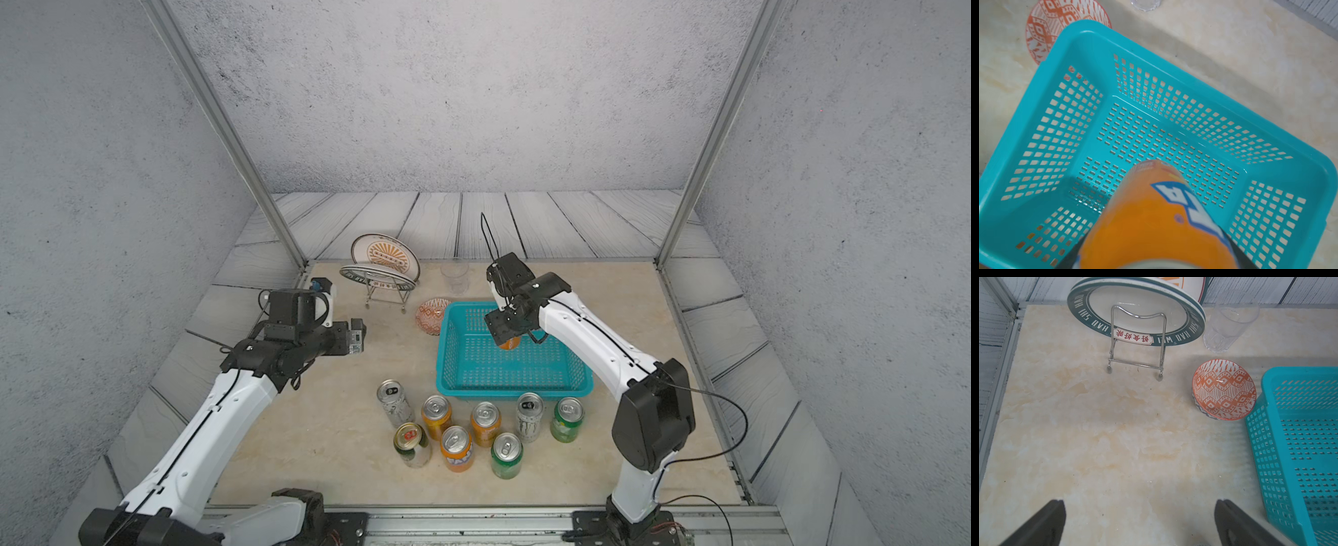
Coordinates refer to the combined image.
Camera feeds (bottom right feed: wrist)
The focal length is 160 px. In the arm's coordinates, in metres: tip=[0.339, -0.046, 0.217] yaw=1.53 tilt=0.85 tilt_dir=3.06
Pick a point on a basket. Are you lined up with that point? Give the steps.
Basket: pixel (1275, 376)
Going straight down, the gripper lands at: (1129, 488)
Error right in the picture ≈ 0.219 m
Error up in the picture ≈ 0.150 m
Picture right, in the arm's axes = (cos(yaw), sin(yaw)) = (cos(1.53), sin(1.53)) = (0.041, 0.999)
Picture up, in the arm's axes = (-sin(yaw), cos(yaw)) = (-0.999, 0.041)
Move = error right × picture right + error up × picture up = 0.219 × (0.041, 0.999) + 0.150 × (-0.999, 0.041) = (-0.141, 0.225) m
Target = tip + move = (0.339, -0.046) + (-0.141, 0.225) = (0.198, 0.179) m
Length of the move = √((-0.141)² + 0.225²) = 0.266 m
Lined up (within 0.02 m)? 0.266 ≥ 0.02, so no
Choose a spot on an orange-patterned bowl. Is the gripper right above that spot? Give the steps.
Orange-patterned bowl: pixel (1223, 388)
Going straight down, the gripper lands at: (1129, 488)
Error right in the picture ≈ 0.192 m
Error up in the picture ≈ 0.177 m
Picture right, in the arm's axes = (cos(yaw), sin(yaw)) = (cos(1.53), sin(1.53)) = (0.041, 0.999)
Picture up, in the arm's axes = (-sin(yaw), cos(yaw)) = (-0.999, 0.041)
Move = error right × picture right + error up × picture up = 0.192 × (0.041, 0.999) + 0.177 × (-0.999, 0.041) = (-0.169, 0.199) m
Target = tip + move = (0.339, -0.046) + (-0.169, 0.199) = (0.170, 0.153) m
Length of the move = √((-0.169)² + 0.199²) = 0.261 m
Lined up (within 0.02 m)? 0.261 ≥ 0.02, so no
